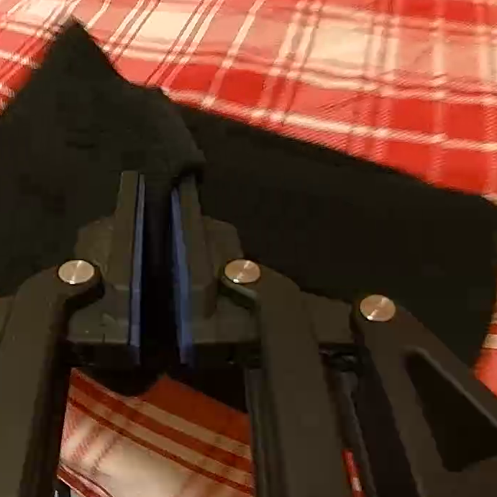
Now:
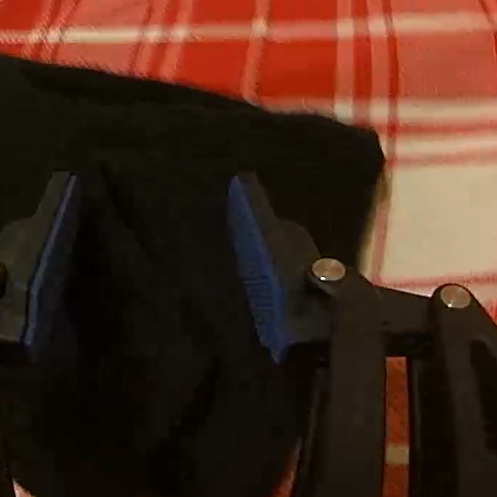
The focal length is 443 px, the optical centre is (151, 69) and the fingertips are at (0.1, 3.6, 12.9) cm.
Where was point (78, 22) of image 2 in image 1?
[298, 110]
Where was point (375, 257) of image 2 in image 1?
out of view
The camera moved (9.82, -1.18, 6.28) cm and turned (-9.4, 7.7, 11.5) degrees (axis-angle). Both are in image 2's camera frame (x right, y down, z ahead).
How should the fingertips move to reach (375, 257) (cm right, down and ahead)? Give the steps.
Match in image 1: out of view, so can't triangulate
Depth by eye ~ 12.0 cm
Right of the camera ~ 7.2 cm
Down from the camera ~ 6.1 cm
Offset = (right, down, depth) - fingertips = (7.2, 6.1, 12.0) - (0.1, 3.6, 12.9) = (7.1, 2.5, -0.9) cm
Is that point where the fingertips would close? no
